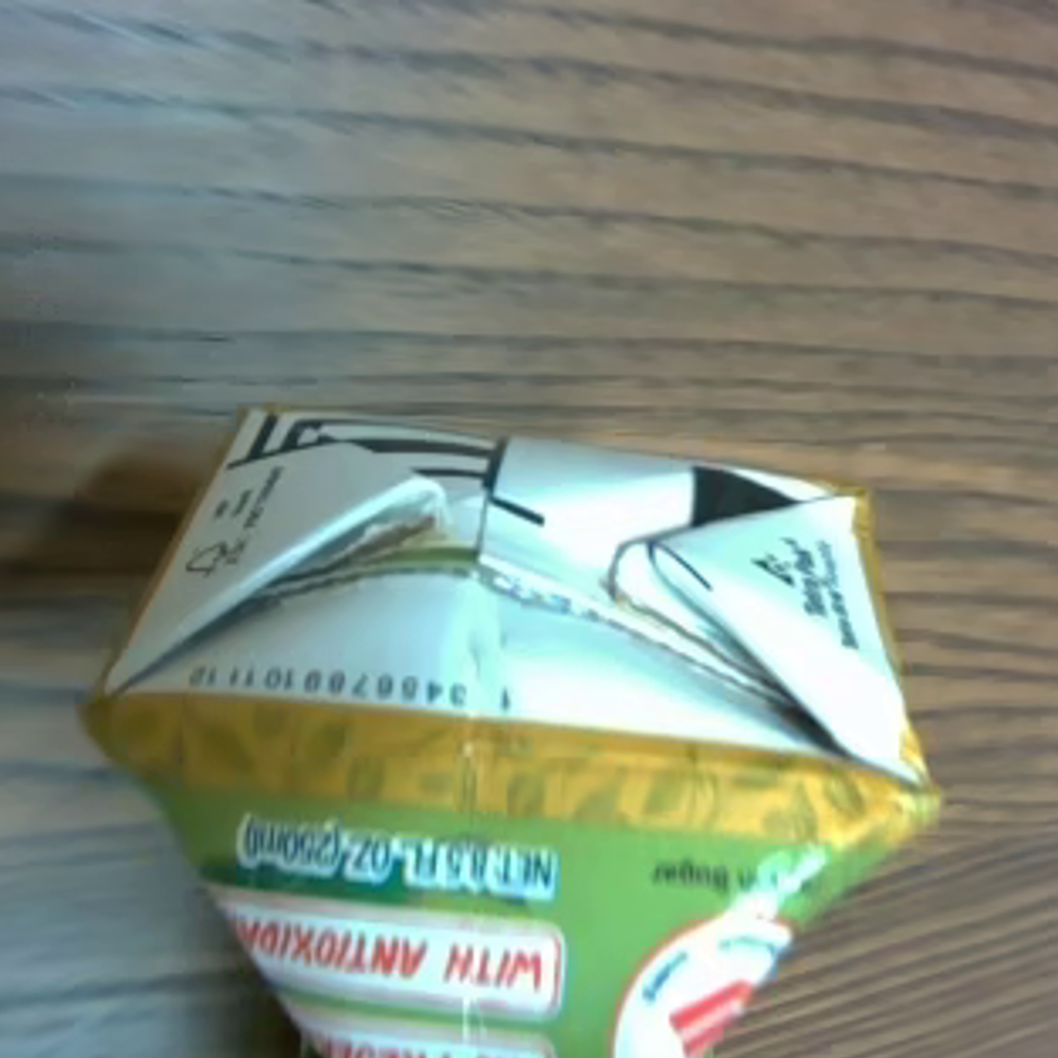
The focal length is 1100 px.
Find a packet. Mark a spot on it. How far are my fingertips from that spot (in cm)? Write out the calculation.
Where the fingertips would meet: at (495, 1006), depth ≈ 9.5 cm
Packet: at (495, 704), depth ≈ 6.3 cm
Ahead = object depth − fingertip depth = 6.3 − 9.5 = -3.2 cm
Right of the fingertips ≈ 0.0 cm
Down from the fingertips ≈ -2.9 cm
Total distance = √(ahead² + right² + down²) = √((-3.2)² + 0.0² + (-2.9)²) = 4.3 cm
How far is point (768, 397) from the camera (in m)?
0.17
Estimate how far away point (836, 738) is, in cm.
6.5
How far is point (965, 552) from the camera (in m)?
0.19
